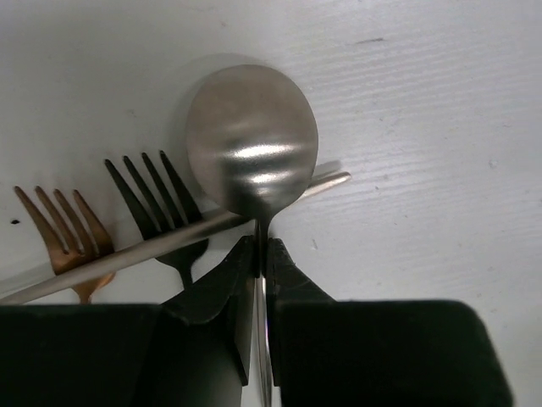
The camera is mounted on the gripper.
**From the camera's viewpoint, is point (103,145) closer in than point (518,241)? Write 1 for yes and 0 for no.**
1

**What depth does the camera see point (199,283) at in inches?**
Roughly 3.6 inches

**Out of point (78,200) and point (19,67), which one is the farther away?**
Point (78,200)

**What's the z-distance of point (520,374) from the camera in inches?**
Roughly 9.4 inches

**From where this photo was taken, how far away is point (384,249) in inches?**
Roughly 6.5 inches

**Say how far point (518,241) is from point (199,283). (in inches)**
Roughly 6.7 inches

